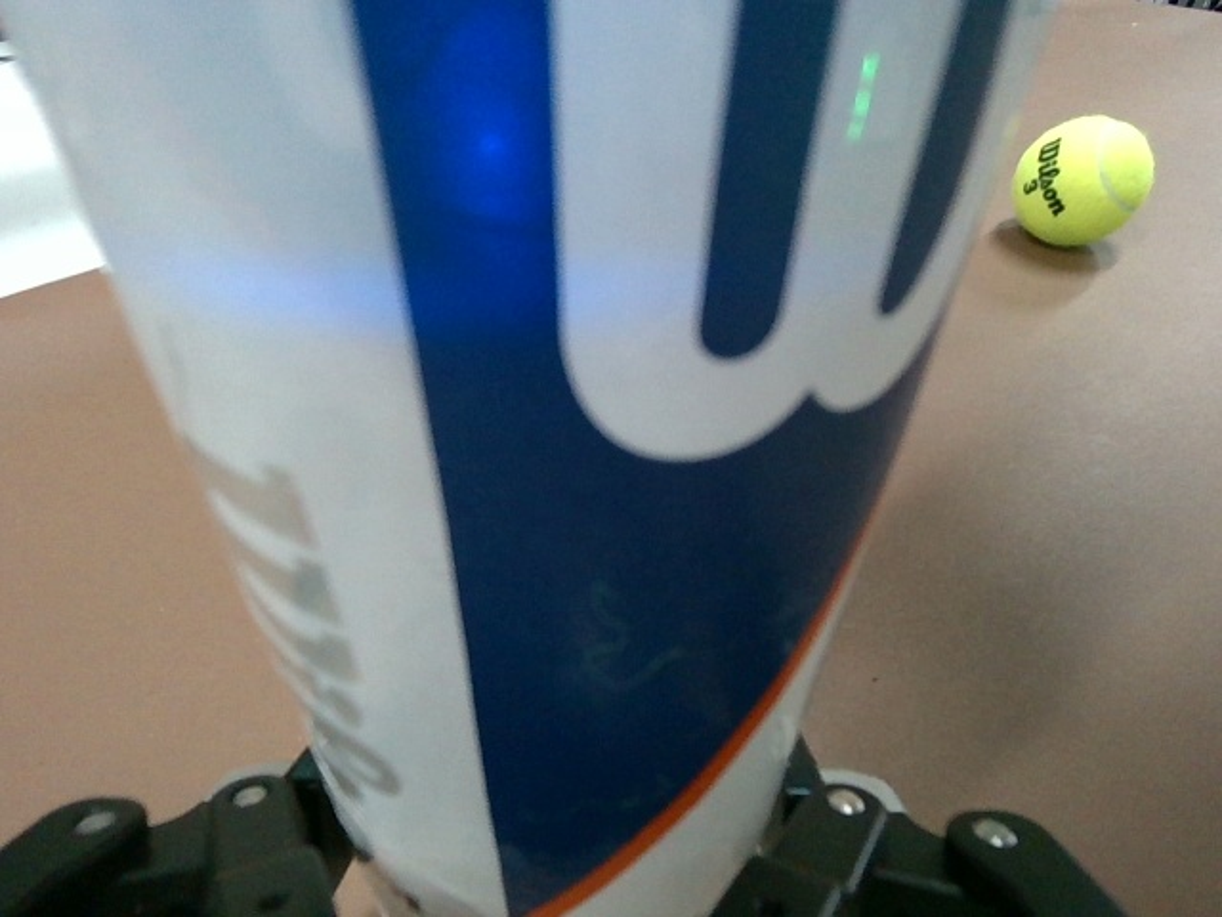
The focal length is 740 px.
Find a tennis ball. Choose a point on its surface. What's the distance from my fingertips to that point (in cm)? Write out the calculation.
Where the fingertips would meet: at (570, 746), depth: about 16.4 cm
Tennis ball: at (1083, 176), depth: about 41.5 cm
Ahead = object depth - fingertip depth = 41.5 - 16.4 = 25.1 cm
Right of the fingertips: about 27.4 cm
Down from the fingertips: about -22.6 cm
Distance = sqrt(ahead^2 + right^2 + down^2) = sqrt(25.1^2 + 27.4^2 + (-22.6)^2) = 43.5 cm
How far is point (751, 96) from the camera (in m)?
0.058
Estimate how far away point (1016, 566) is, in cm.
26.5
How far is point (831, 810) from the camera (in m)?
0.110
